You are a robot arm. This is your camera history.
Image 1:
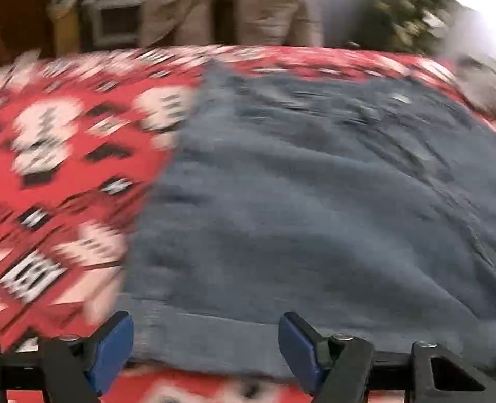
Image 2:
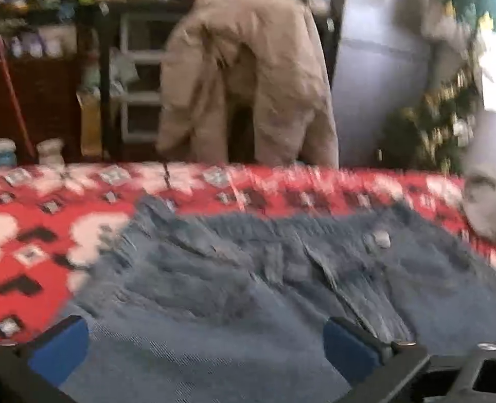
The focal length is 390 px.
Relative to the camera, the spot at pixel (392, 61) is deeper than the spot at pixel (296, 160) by 12.3 inches.
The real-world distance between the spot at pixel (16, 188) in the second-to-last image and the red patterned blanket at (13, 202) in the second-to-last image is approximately 0.6 inches.
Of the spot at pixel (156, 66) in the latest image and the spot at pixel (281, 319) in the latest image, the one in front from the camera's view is the spot at pixel (281, 319) in the latest image.
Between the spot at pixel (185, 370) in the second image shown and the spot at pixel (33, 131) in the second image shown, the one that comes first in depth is the spot at pixel (185, 370) in the second image shown.
